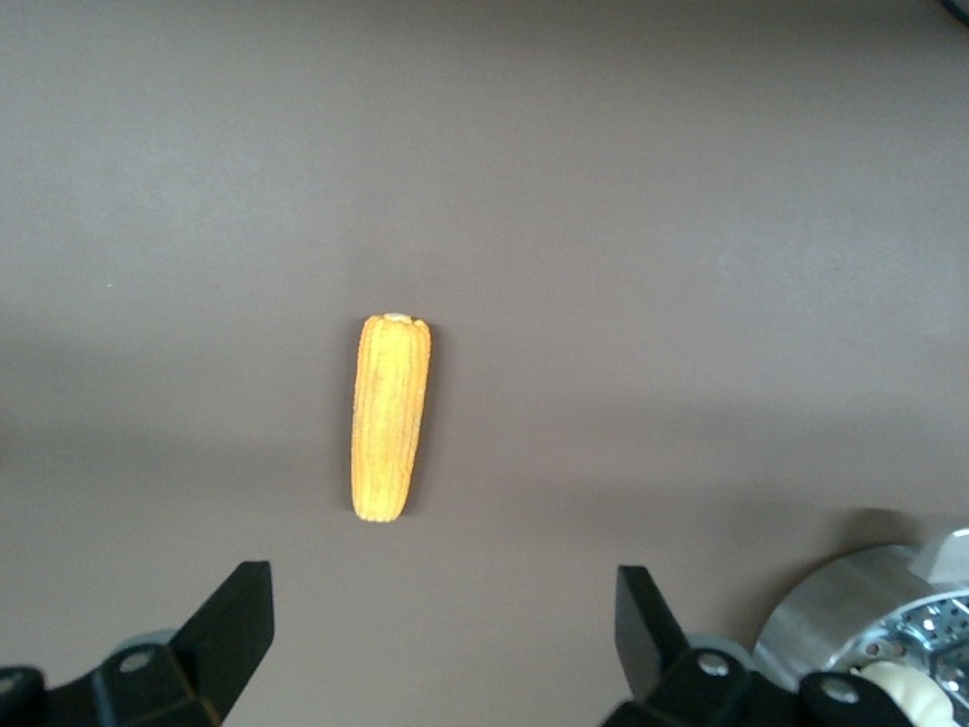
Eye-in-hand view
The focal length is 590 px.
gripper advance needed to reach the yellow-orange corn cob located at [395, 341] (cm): 25.4
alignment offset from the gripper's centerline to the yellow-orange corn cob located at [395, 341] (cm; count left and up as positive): (5.1, 4.8)
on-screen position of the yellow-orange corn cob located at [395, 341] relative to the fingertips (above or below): above
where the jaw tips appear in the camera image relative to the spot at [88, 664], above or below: above
